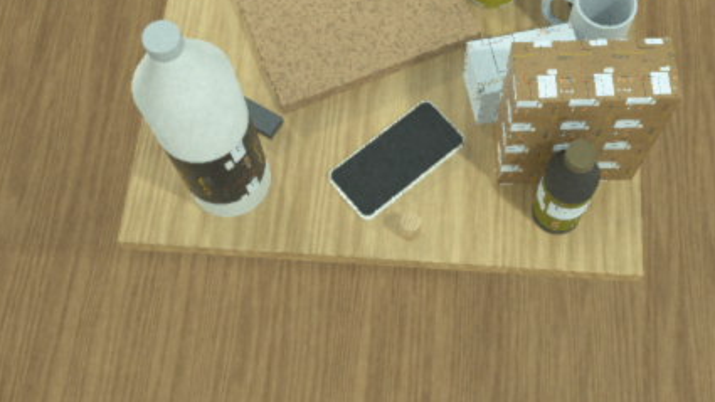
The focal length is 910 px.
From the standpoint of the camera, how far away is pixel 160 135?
32.56 inches

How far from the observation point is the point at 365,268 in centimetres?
165.0

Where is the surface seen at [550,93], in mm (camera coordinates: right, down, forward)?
(176, -98, 816)

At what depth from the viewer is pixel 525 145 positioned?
90.7cm

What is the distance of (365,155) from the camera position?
1.021 meters

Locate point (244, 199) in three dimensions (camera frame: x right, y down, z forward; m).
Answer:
(-0.118, -0.002, 0.980)

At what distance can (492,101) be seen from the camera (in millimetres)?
984

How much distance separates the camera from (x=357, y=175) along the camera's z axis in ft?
3.323

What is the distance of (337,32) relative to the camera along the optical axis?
1062mm

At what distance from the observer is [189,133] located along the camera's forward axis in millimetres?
807

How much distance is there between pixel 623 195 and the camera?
99.7 cm
